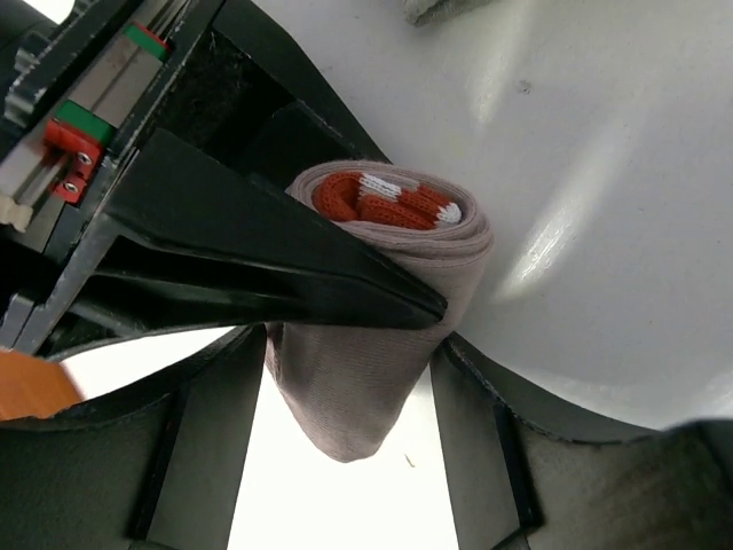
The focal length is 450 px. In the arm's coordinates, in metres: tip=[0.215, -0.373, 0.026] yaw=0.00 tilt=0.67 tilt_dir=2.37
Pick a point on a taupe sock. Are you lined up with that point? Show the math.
Taupe sock: at (345, 378)
Going straight down, the gripper lands at: (347, 331)
Offset right in the image ≈ 0.013 m
Offset up in the image ≈ -0.001 m
Image right, in the arm's axes = (cos(yaw), sin(yaw)) = (cos(0.00), sin(0.00)) = (1.000, 0.000)
Image up, in the arm's axes = (-sin(yaw), cos(yaw)) = (0.000, 1.000)
Move = offset right × image right + offset up × image up = 0.013 × (1.000, 0.000) + (-0.001) × (0.000, 1.000) = (0.013, -0.001) m
Goal = tip + move = (0.215, -0.373) + (0.013, -0.001) = (0.228, -0.374) m
Distance to move = √(0.013² + (-0.001)²) = 0.013 m
Lined up (within 0.02 m)? 0.013 < 0.02, so yes
